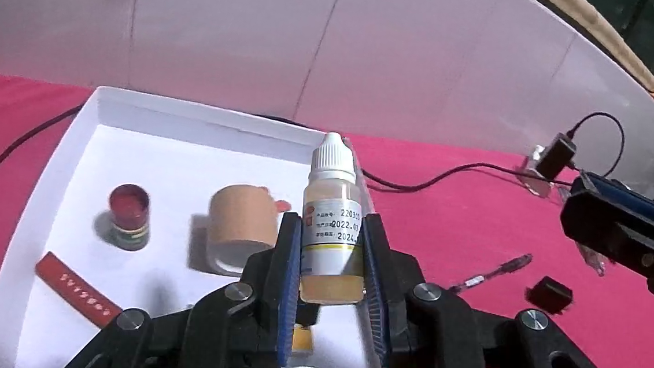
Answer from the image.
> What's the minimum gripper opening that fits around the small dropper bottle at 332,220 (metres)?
around 0.019 metres
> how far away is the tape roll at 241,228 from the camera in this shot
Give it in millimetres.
around 216 millimetres
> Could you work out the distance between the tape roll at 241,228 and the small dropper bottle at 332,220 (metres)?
around 0.124 metres
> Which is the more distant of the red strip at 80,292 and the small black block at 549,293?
the small black block
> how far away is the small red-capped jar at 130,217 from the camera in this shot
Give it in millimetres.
around 196 millimetres
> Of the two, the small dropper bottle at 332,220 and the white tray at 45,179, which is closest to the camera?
the small dropper bottle
